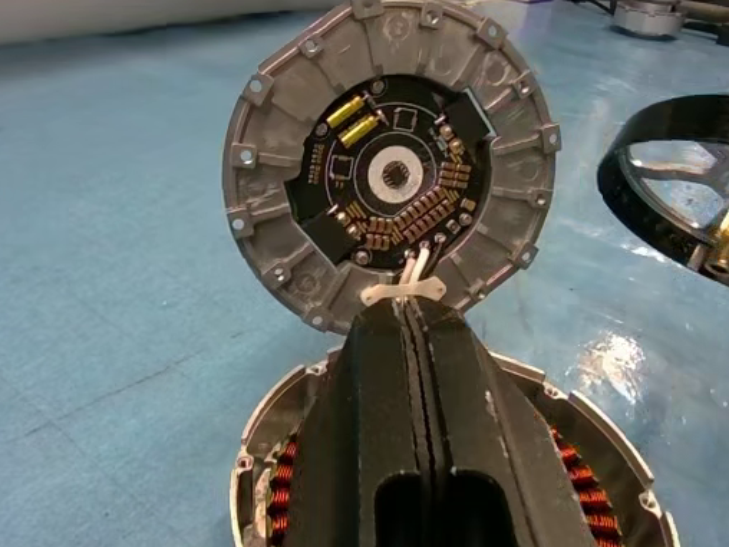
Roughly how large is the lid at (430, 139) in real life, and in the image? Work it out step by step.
Real size ≈ 8.4 cm
Opposite edges: (246, 257), (531, 75)
Size in the image = √((531 − 246)² + (257 − 75)²) = 338 px
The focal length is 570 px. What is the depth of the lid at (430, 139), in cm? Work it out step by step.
Depth = focal length × real size / size in the image = 570 × 8.4 / 338 = 14.2 cm
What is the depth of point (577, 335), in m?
0.219
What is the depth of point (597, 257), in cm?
26.8
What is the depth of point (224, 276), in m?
0.232
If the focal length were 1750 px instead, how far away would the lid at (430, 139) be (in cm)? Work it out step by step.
Depth = focal length × real size / size in the image = 1750 × 8.4 / 338 = 43.5 cm
